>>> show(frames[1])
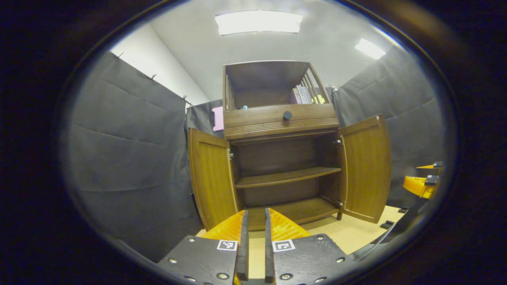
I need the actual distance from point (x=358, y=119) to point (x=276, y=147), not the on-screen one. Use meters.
Close to 0.875 metres.
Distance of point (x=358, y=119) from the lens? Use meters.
About 0.864 metres.
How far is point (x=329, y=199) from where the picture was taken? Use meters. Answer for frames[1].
About 0.636 metres.
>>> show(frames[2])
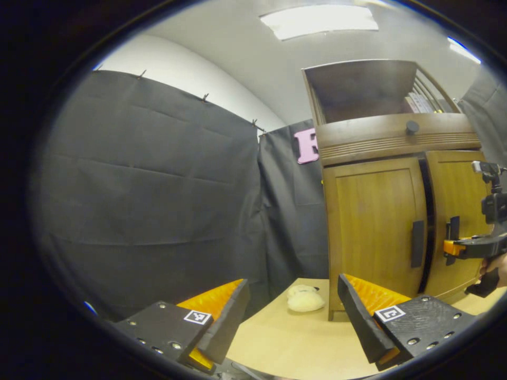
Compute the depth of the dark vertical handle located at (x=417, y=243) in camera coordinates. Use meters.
Its depth is about 0.187 metres.
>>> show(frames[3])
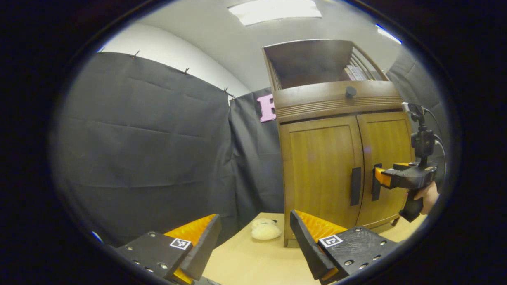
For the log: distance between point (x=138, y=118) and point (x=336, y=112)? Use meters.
My estimate is 0.783 metres.
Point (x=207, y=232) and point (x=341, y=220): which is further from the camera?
The farther one is point (x=341, y=220).
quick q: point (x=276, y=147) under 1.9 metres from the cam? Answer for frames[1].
yep
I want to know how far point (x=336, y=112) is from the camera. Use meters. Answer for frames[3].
It's roughly 0.301 metres from the lens.
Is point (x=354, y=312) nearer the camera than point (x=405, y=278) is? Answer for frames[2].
yep
